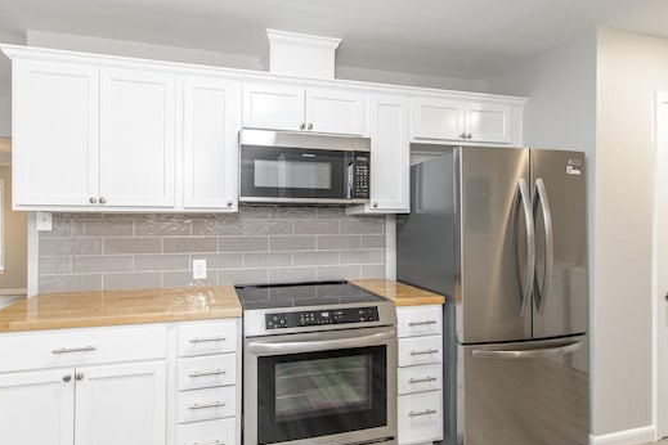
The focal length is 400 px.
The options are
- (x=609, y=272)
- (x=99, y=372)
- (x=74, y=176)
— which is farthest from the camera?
(x=609, y=272)

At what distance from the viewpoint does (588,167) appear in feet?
8.26

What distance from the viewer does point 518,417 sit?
2274mm

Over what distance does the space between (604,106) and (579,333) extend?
1389mm

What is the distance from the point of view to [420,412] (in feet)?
7.58

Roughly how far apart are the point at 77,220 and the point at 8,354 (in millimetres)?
967

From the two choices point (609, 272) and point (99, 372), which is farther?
point (609, 272)

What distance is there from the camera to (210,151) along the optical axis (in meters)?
2.32

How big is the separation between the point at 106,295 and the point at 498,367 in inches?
90.8

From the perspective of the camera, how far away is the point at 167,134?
224cm

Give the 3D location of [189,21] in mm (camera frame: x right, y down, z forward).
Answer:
(-850, -1180, 2332)

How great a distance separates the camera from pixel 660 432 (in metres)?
2.61

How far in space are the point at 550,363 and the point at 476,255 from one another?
80 cm

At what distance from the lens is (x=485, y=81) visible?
3.45 metres

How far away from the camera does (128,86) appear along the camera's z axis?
85.6 inches

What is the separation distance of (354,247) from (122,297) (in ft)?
5.14

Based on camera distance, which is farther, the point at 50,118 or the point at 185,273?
the point at 185,273

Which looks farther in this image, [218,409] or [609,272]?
[609,272]

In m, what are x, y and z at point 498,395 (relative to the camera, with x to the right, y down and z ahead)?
(0.92, 0.97, 2.25)

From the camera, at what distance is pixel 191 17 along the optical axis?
2290 millimetres

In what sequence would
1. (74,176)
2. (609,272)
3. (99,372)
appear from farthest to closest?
(609,272)
(74,176)
(99,372)

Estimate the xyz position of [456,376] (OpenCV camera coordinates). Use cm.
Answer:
(68, 87, 226)

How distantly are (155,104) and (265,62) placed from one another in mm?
942
